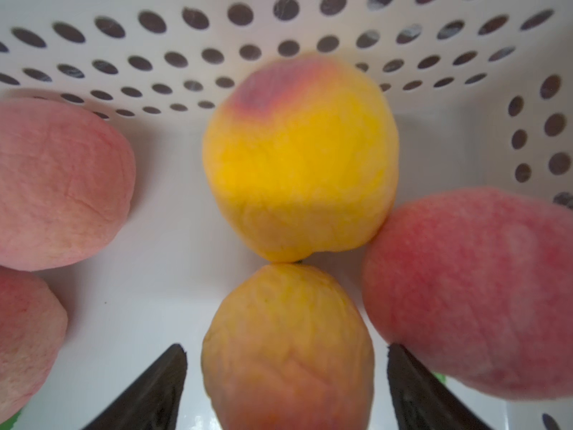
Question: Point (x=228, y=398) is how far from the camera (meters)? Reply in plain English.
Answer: Relative to the camera, point (x=228, y=398) sits at a depth of 0.072 metres.

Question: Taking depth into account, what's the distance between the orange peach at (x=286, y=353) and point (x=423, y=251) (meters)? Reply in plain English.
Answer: From the orange peach at (x=286, y=353) to point (x=423, y=251) it is 0.053 metres.

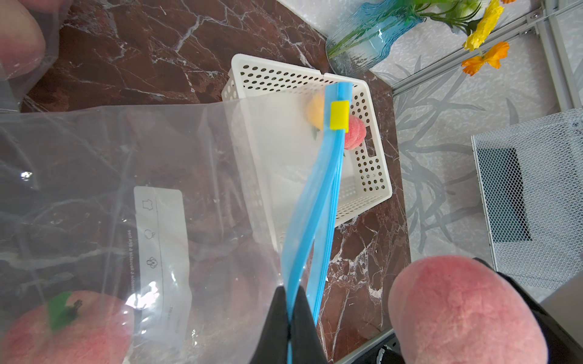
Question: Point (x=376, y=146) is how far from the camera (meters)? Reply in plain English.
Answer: Relative to the camera, point (x=376, y=146) sits at a depth of 0.475 metres.

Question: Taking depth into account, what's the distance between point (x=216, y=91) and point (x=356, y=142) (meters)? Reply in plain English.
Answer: From point (x=216, y=91) to point (x=356, y=142) it is 0.307 metres.

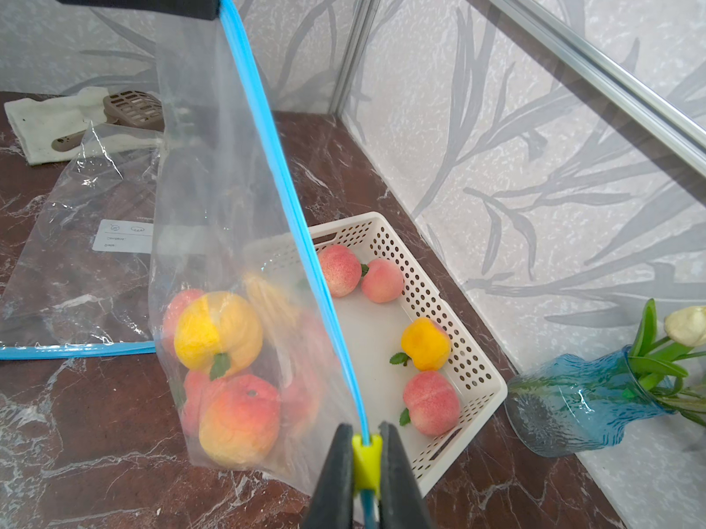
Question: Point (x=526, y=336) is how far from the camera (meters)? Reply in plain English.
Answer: Relative to the camera, point (x=526, y=336) sits at a depth of 0.571 metres.

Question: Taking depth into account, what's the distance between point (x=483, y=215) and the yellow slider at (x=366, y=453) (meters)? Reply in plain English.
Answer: From point (x=483, y=215) to the yellow slider at (x=366, y=453) it is 0.596 metres.

